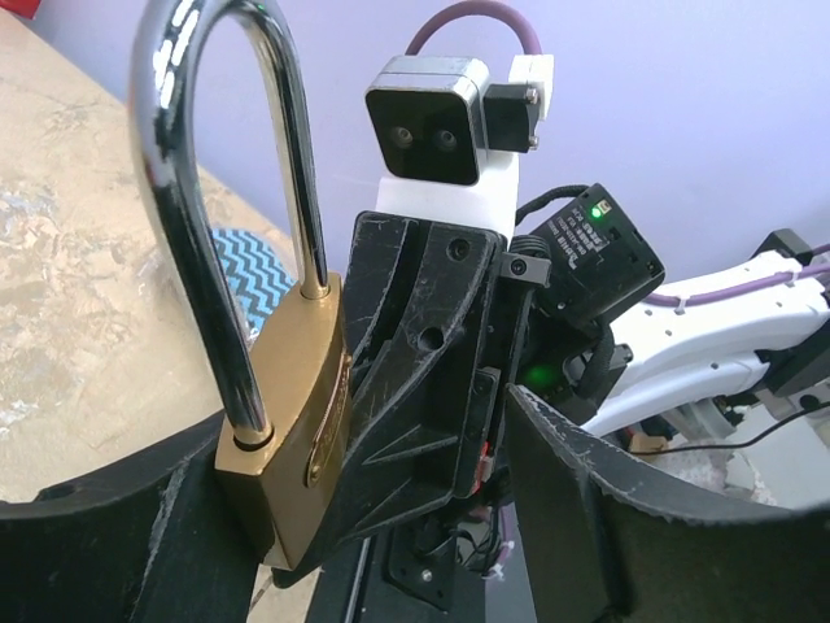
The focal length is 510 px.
> Which side of the image is free of the brass padlock near (283, 435), left or right? Return JSON.
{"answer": "right"}
> From the camera's view, which side of the blue chevron-patterned packet near (257, 275), left or right, is farther from the gripper? Return JSON.
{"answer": "left"}
